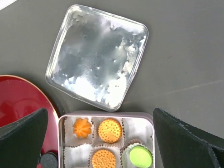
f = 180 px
Q: What distance is the spot at pixel (x=80, y=145) from the camera at (centimeters)? Number only.
A: 35.8
Q: Give me the depth of the table at (x=195, y=46). I need it in centimeters. Number only.
A: 33.5
Q: Please tell me the depth of the cookies at (x=104, y=160) as seen from the camera. I need it in centimeters. Number only.
A: 34.1
Q: What depth does the camera see the spot at pixel (x=94, y=111) at (centimeters)? Number only.
A: 36.3
Q: How far would I have to move to get from the table at (x=195, y=46) to the cookies at (x=104, y=160) in a straight line (centimeters)? Number only.
A: 27.7
